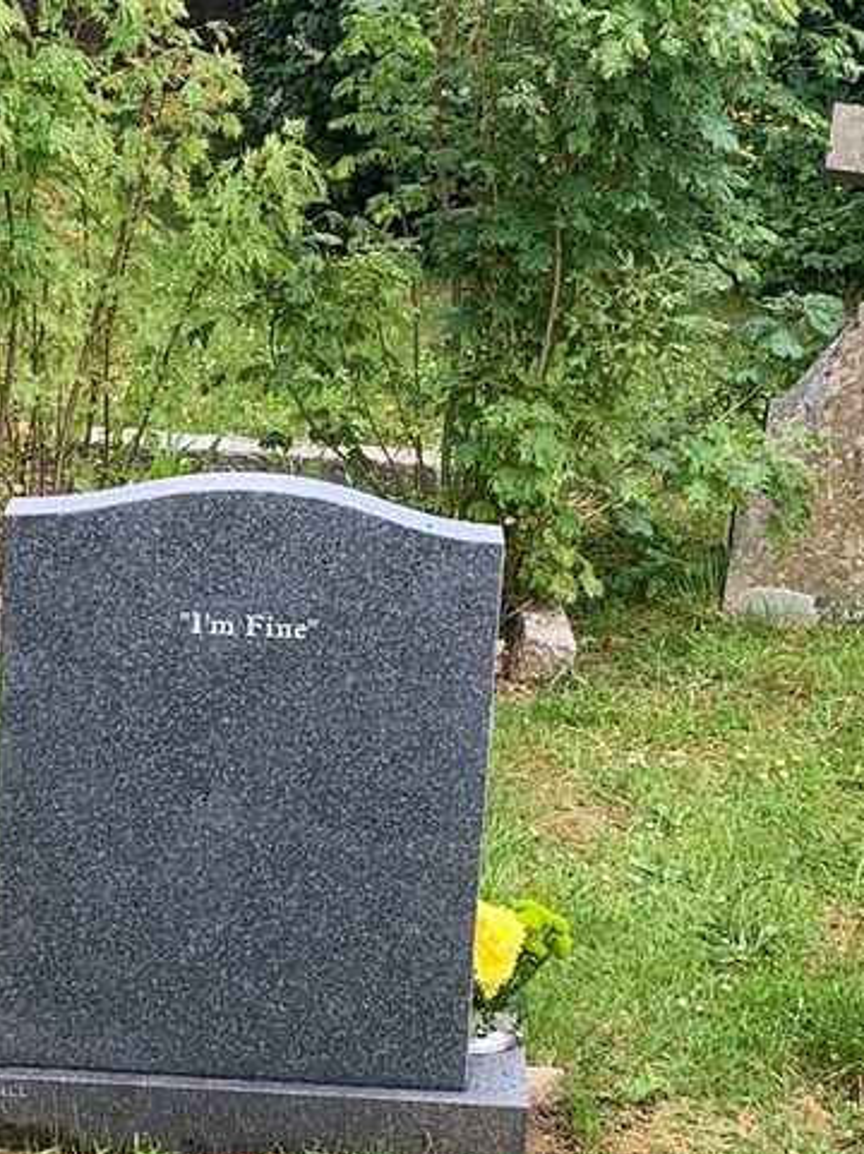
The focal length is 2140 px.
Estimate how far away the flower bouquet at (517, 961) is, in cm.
364.1
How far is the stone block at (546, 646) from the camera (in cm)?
580.1
